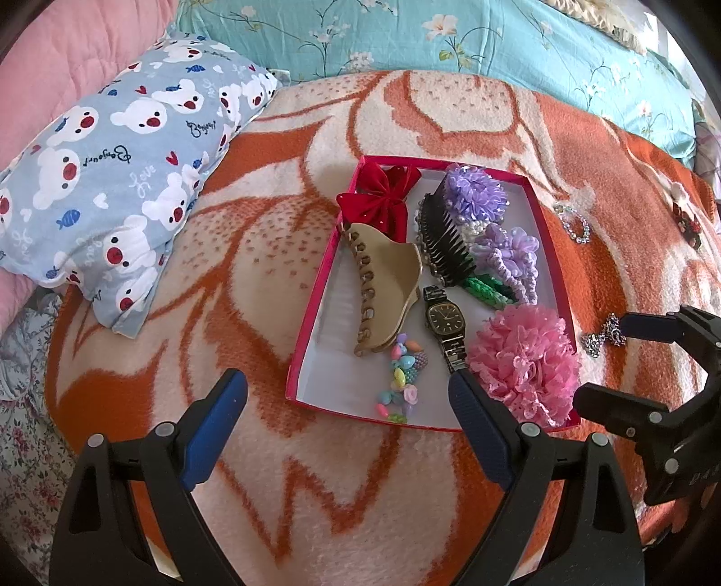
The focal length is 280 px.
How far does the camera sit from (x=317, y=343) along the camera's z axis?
0.706ft

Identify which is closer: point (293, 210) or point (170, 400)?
point (170, 400)

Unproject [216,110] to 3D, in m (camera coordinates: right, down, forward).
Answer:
(-0.193, -0.273, 0.312)

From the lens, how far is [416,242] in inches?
10.22

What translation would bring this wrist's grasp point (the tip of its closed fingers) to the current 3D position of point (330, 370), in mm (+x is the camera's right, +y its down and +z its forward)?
(-12, 22, 72)

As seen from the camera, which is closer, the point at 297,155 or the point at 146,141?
the point at 146,141

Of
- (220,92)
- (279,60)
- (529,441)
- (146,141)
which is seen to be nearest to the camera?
(529,441)

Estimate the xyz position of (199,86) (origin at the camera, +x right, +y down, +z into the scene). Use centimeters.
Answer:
(-21.5, -30.4, 27.6)

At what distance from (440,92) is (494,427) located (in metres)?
0.520

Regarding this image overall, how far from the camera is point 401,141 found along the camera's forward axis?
0.354 metres

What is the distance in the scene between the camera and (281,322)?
230mm

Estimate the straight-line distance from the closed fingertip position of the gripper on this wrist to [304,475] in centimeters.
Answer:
8.3

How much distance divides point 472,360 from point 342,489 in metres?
0.120

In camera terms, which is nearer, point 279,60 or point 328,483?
point 328,483

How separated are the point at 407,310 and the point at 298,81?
535mm

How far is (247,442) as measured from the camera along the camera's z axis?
0.545ft

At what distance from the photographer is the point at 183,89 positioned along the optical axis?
25.6 cm

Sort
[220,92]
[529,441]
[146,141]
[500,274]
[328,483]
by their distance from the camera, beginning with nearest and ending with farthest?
[529,441] → [328,483] → [500,274] → [146,141] → [220,92]

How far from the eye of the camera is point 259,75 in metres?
0.389

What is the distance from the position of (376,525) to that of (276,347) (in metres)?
0.152

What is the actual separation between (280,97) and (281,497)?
0.609 metres

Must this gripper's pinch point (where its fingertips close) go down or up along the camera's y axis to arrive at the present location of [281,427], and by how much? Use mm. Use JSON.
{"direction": "down", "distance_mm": 56}

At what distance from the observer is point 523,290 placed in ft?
0.601

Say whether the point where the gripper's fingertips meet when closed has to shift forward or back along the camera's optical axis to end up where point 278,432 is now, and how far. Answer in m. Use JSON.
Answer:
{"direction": "forward", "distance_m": 0.039}

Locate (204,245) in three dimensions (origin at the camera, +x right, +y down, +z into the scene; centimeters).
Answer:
(-16.9, -5.9, 29.7)

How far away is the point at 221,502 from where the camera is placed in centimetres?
14.6
